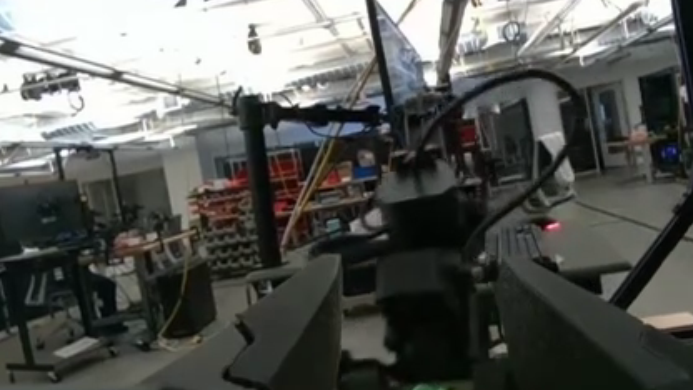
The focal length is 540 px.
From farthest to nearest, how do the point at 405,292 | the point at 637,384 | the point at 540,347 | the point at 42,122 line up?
the point at 42,122, the point at 405,292, the point at 540,347, the point at 637,384

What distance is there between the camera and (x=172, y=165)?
5.427m

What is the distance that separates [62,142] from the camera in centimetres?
524.8

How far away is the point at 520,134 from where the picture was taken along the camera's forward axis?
503.7 centimetres

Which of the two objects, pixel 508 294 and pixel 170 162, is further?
pixel 170 162

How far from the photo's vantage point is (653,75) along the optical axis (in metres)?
5.128

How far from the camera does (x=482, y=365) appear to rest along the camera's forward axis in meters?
0.331

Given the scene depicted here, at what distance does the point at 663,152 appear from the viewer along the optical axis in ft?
16.694

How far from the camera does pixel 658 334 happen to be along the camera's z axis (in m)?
0.068

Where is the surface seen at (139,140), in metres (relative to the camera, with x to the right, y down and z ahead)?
(-2.035, -0.536, 5.390)

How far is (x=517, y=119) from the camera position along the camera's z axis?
198.46 inches

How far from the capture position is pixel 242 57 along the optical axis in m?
5.296

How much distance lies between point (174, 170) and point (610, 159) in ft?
14.312

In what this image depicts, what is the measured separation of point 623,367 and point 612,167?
584.4 centimetres

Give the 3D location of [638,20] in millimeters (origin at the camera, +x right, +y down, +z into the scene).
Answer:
(2868, -1708, 5084)

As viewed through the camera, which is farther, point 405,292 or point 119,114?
point 119,114

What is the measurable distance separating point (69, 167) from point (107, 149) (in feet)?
1.240

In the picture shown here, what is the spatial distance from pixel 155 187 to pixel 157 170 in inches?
6.54

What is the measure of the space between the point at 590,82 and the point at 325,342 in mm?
5892

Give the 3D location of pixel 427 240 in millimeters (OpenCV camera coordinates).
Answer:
(54, 30, 354)

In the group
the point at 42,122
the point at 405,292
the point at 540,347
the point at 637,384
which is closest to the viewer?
the point at 637,384

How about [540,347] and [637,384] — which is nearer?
[637,384]

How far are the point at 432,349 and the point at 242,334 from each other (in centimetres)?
29.8
